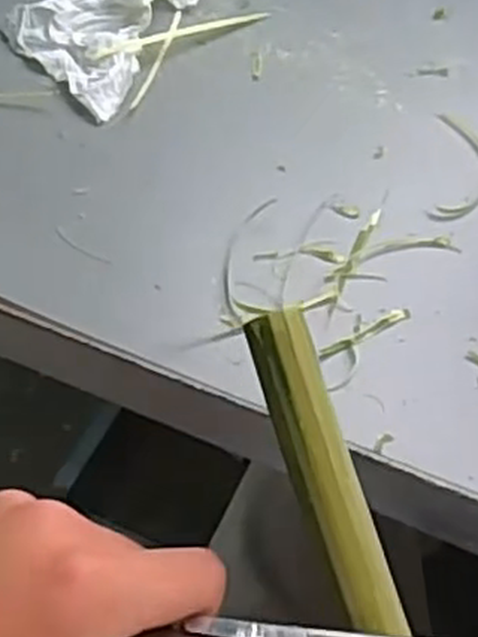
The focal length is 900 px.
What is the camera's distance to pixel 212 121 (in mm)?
394

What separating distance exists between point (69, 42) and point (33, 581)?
268mm

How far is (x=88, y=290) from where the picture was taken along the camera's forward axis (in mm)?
320

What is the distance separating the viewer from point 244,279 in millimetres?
331

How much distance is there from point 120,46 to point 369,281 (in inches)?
6.66

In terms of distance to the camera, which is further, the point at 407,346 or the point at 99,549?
the point at 407,346

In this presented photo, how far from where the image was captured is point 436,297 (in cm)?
33.7

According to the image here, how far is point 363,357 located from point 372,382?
11 mm

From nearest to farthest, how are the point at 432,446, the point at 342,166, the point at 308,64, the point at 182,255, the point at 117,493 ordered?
the point at 432,446
the point at 182,255
the point at 342,166
the point at 308,64
the point at 117,493

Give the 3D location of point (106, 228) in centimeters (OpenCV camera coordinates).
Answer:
(-5.1, -3.4, 34.2)

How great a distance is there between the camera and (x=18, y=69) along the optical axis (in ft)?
1.32

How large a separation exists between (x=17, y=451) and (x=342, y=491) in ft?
3.12

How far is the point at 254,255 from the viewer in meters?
0.34

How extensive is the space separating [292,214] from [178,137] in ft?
0.21

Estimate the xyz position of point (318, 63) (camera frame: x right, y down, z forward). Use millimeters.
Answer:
(38, -122, 433)

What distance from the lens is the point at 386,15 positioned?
0.47m

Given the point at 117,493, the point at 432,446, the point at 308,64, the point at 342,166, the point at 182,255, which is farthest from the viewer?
the point at 117,493

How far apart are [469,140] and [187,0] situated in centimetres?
15.9

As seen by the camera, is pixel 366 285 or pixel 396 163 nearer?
pixel 366 285

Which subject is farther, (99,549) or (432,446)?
(432,446)

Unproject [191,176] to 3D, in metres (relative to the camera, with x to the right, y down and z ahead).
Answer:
(-0.019, -0.058, 0.366)

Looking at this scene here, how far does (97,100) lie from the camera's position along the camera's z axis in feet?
1.28

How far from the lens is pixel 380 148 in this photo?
1.277ft
